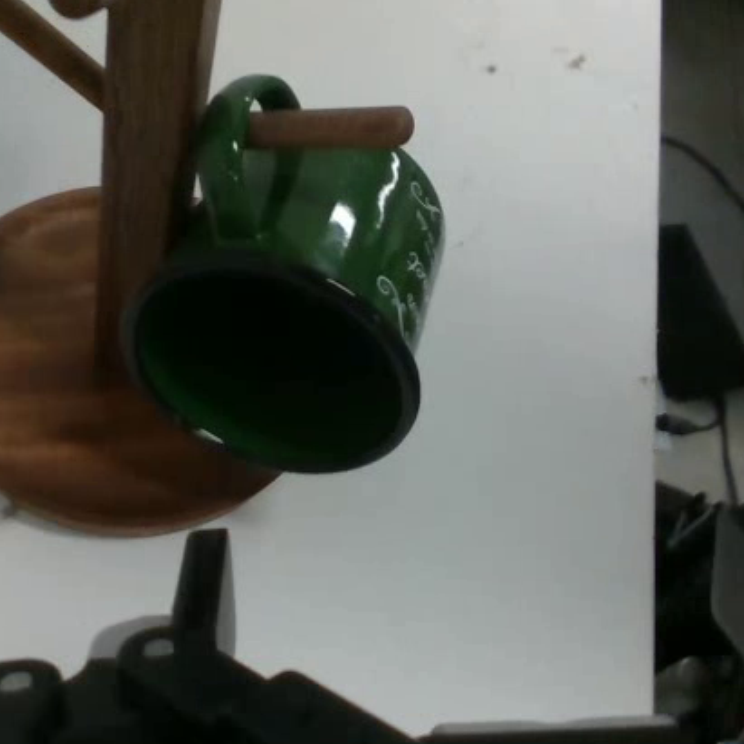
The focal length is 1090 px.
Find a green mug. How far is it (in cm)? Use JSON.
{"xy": [276, 332], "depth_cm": 40.0}
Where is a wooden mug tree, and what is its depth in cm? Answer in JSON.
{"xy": [29, 388], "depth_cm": 41.1}
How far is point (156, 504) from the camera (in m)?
0.401
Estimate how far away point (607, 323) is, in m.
0.492
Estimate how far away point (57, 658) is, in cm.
37.7
